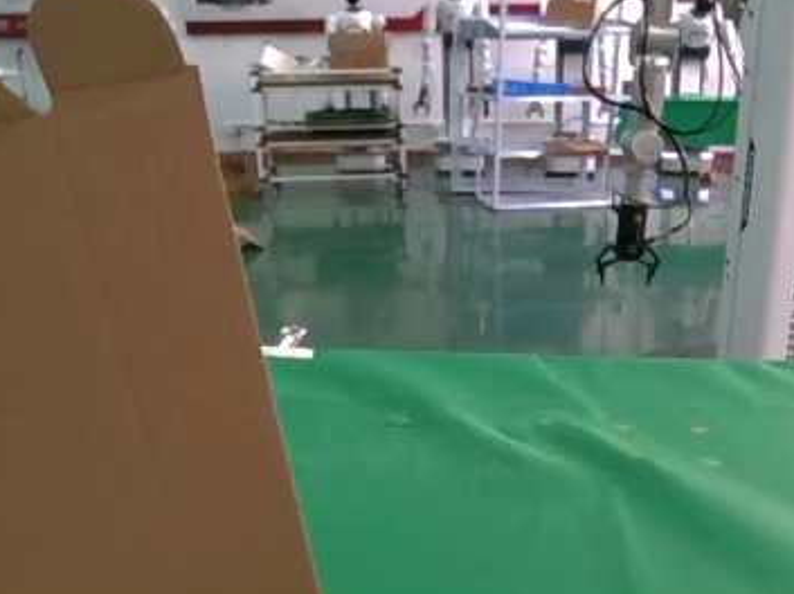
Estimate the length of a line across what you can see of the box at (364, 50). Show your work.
Real span ≈ 20.2 cm
Opposite edges: (331, 50), (390, 50)
Span in the image = 390 − 331 = 59 px
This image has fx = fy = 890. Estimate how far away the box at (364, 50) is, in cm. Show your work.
Distance from the camera = focal length × real span / span in the image = 890 × 20.2 / 59 = 304.7 cm
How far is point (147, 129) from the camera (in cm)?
31.2
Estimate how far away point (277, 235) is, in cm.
300.6
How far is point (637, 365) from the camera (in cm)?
75.6
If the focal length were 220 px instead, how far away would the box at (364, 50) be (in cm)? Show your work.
Distance from the camera = focal length × real span / span in the image = 220 × 20.2 / 59 = 75.3 cm
